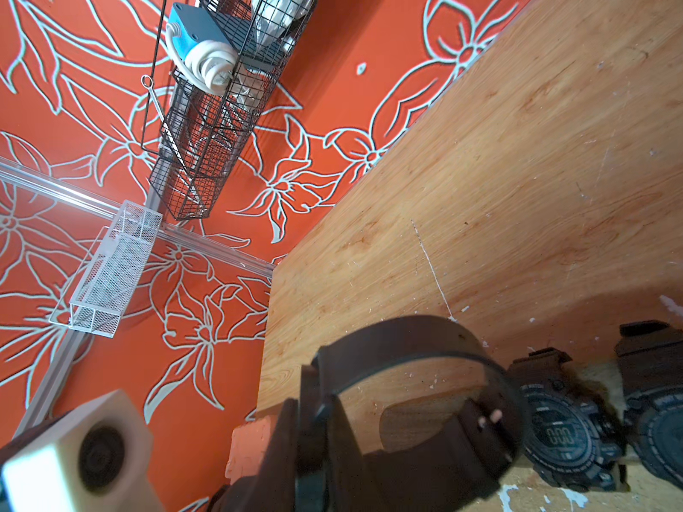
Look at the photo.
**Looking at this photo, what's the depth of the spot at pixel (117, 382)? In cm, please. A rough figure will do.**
58 cm

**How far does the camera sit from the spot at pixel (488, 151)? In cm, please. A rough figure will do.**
41 cm

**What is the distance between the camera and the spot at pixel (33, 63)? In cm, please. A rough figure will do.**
45 cm

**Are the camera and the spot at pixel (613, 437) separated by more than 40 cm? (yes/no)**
no

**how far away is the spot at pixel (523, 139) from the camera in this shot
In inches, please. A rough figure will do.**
15 in

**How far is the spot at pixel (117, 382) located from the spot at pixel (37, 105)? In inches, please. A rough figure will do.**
22 in

